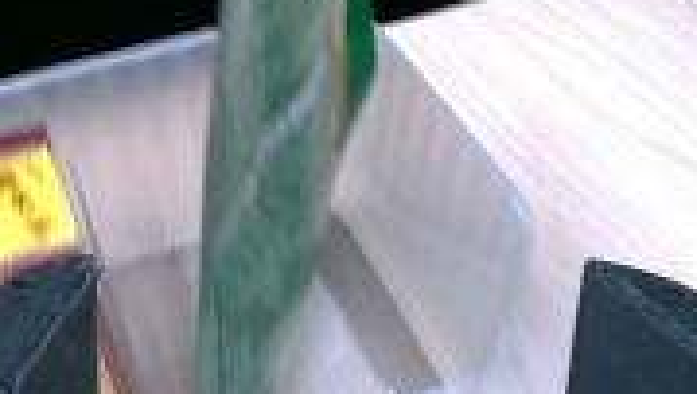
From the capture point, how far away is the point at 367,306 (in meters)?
0.333

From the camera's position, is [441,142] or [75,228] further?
[441,142]

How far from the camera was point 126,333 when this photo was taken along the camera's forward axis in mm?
322

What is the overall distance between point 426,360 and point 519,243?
8.3 centimetres

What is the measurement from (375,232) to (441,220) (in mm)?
59

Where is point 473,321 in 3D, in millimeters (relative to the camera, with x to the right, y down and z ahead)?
(41, 42, 286)

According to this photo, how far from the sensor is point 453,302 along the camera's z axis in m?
0.300

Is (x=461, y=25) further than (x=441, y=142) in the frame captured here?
Yes

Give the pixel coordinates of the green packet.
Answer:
[278, 115]

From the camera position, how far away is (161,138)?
0.323m

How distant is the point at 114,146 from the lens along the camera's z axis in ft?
1.032

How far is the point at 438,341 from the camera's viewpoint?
314 millimetres

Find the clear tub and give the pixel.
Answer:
(441, 255)

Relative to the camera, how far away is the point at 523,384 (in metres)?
0.311

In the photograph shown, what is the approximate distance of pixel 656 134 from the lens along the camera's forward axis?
0.413 meters

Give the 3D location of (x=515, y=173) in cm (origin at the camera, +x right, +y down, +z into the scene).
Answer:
(7.4, -1.0, 39.2)

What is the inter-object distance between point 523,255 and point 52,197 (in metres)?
0.132

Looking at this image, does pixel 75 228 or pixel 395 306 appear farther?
pixel 395 306

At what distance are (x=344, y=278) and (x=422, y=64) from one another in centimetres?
15.3
